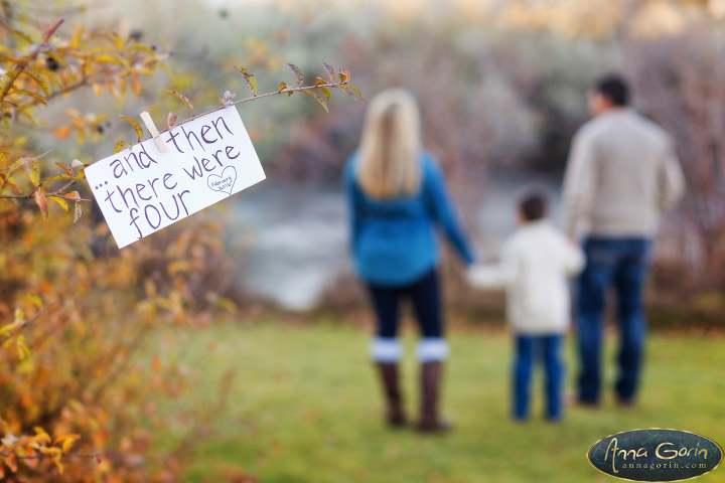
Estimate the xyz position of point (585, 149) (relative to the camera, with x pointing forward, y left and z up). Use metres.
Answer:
(8.09, -1.30, 0.54)

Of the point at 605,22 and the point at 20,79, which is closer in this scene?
the point at 20,79

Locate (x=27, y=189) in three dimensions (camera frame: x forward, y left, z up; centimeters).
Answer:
(500, 120, 19)

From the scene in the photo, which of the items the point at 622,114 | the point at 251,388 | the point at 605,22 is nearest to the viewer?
the point at 622,114

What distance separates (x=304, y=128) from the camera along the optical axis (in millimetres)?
19641

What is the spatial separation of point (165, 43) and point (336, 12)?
18537 mm

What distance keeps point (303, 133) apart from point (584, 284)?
37.1 ft

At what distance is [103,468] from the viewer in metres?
3.73

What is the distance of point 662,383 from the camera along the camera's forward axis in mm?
9430

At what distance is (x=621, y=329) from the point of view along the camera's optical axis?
328 inches

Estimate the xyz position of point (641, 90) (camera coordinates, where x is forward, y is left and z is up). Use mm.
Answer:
(14758, -2964, 1607)

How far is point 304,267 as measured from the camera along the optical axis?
64.6 feet

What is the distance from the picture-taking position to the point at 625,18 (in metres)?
16.9

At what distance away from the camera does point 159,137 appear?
9.34 feet

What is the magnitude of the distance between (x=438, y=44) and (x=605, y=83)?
33.6ft

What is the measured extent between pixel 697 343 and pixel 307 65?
1226 cm

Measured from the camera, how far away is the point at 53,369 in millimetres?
4910

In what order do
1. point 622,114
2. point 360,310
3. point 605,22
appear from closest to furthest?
point 622,114, point 360,310, point 605,22

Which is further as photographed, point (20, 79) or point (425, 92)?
point (425, 92)

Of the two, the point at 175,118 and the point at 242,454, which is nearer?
the point at 175,118

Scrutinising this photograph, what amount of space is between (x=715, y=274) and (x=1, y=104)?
11.5 m

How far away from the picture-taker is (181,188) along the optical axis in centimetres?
288

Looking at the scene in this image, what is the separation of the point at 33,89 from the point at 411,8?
16.5 metres
